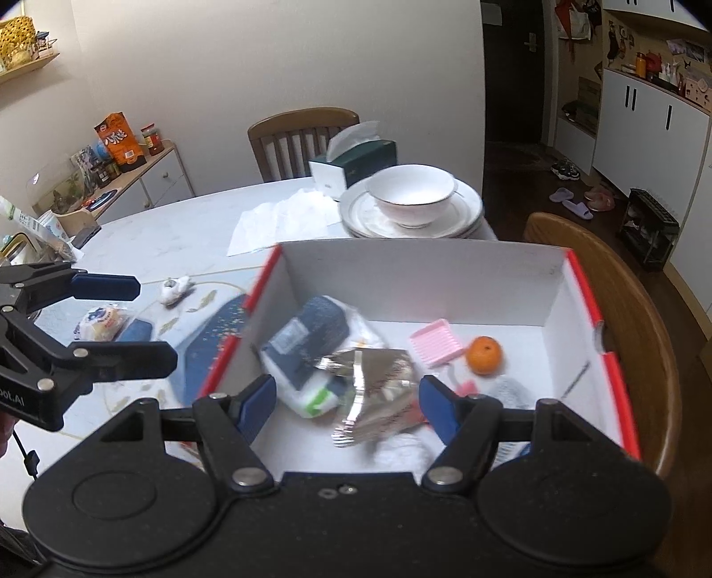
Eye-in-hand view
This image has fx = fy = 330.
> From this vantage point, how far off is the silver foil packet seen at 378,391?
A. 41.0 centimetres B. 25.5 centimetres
B. 25.5 centimetres
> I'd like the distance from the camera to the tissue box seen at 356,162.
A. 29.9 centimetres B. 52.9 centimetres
B. 52.9 centimetres
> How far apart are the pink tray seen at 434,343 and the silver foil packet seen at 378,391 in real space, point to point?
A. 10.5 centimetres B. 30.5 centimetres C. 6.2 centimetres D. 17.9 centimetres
A. 10.5 centimetres
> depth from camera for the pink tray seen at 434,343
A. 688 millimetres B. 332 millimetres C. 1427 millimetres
B. 332 millimetres
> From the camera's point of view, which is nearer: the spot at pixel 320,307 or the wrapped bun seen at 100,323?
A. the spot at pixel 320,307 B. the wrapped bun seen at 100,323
A. the spot at pixel 320,307
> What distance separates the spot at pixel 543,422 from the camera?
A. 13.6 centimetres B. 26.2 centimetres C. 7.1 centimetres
C. 7.1 centimetres
